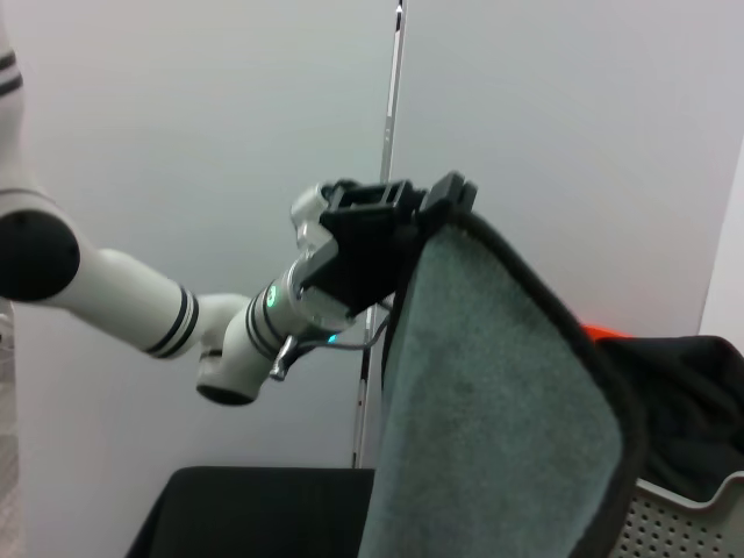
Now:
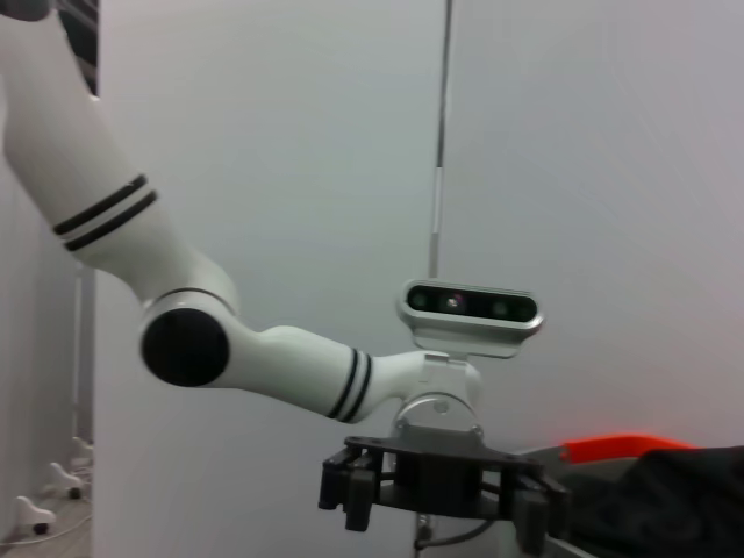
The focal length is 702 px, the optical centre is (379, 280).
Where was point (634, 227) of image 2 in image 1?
[588, 114]
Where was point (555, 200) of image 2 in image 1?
[513, 81]
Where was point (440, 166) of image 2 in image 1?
[396, 35]
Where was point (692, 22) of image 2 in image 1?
out of view
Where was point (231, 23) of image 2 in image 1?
out of view
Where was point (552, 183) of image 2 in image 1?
[512, 61]
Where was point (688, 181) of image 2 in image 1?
[646, 70]
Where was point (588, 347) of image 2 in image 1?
[532, 234]
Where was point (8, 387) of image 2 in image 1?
out of view
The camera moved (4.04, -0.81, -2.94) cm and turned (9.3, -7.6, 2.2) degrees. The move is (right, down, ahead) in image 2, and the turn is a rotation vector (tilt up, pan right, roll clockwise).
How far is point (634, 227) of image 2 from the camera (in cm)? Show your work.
In image 1: (588, 114)
Lens distortion: small
Corrected for the turn = (588, 114) rotated by (-9.3, 7.6, -2.2) degrees = (683, 216)
Shift in x = 683 - 634 = 49 px
Pixels from centre = 683 - 379 = 304 px
Depth = (focal length * move right - pixels from centre * move ahead) / shift = (702 * 4.04 - 304 * (-2.94)) / 49 = (2836.08 - (-893.76)) / 49 = 3729.84 / 49 = 76.1 cm
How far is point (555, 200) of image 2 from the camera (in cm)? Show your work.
In image 1: (513, 81)
Lens distortion: small
Corrected for the turn = (513, 81) rotated by (-9.3, 7.6, -2.2) degrees = (601, 189)
Shift in x = 601 - 555 = 46 px
Pixels from centre = 601 - 379 = 222 px
Depth = (focal length * move right - pixels from centre * move ahead) / shift = (702 * 4.04 - 222 * (-2.94)) / 46 = (2836.08 - (-652.68)) / 46 = 3488.76 / 46 = 75.8 cm
